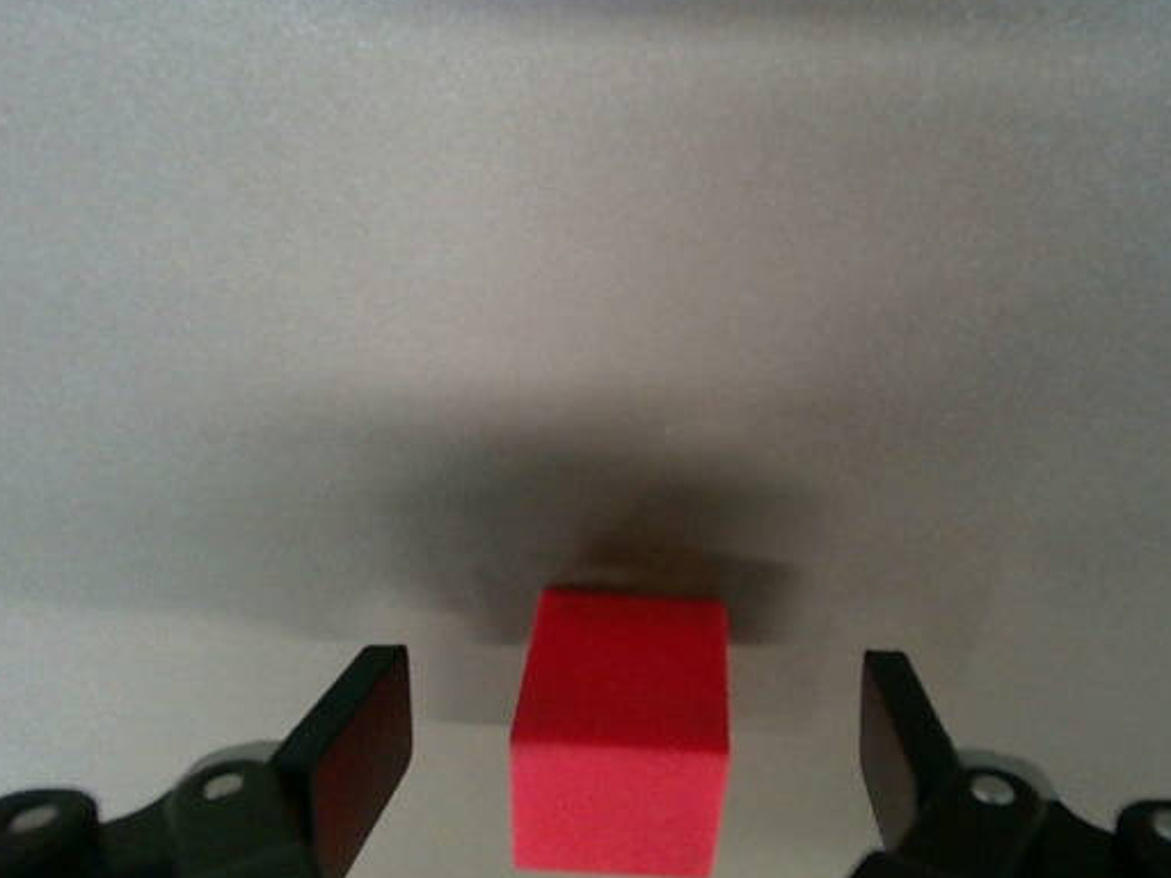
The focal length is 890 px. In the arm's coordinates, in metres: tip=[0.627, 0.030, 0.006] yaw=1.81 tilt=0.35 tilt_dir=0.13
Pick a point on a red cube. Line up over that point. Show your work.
Red cube: pixel (620, 730)
Spot straight below the gripper: (635, 715)
Offset right in the image ≈ 0.000 m
Offset up in the image ≈ 0.016 m
Image right, in the arm's axes = (cos(yaw), sin(yaw)) = (cos(1.81), sin(1.81)) = (-0.237, 0.972)
Image up, in the arm's axes = (-sin(yaw), cos(yaw)) = (-0.972, -0.237)
Move = offset right * image right + offset up * image up = 0.000 * (-0.237, 0.972) + 0.016 * (-0.972, -0.237) = (-0.016, -0.004) m
Target = tip + move = (0.627, 0.030) + (-0.016, -0.004) = (0.611, 0.026) m
Length of the move = sqrt((-0.016)^2 + (-0.004)^2) = 0.016 m
Lined up to begin with (within 0.02 m)? 0.016 < 0.02, so yes
